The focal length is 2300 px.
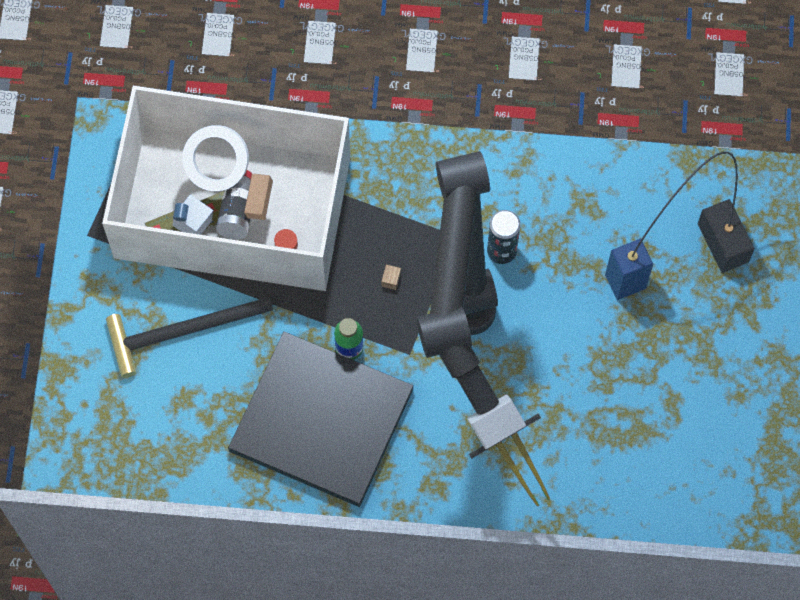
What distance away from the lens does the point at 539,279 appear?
4.066 metres

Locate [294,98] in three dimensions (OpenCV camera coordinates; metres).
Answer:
(-0.223, -0.425, 4.863)

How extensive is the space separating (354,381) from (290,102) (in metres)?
1.057

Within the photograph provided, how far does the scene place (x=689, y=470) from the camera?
12.962ft

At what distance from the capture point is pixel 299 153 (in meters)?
4.142

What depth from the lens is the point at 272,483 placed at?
394.2cm

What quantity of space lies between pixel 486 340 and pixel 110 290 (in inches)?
26.27

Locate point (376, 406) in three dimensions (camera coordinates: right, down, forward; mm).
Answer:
(-40, 183, 3959)

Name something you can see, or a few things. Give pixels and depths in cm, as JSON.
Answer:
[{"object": "cylinder", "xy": [180, 212], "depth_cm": 397.3}, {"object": "block", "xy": [391, 277], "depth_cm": 403.9}]

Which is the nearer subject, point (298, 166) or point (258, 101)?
point (298, 166)

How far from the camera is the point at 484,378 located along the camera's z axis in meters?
3.649

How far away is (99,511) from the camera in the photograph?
3787mm

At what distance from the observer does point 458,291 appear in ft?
11.934

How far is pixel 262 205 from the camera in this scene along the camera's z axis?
13.012 feet

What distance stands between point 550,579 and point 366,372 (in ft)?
1.568

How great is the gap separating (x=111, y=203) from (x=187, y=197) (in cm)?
21.0

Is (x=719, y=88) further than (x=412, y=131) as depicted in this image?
Yes
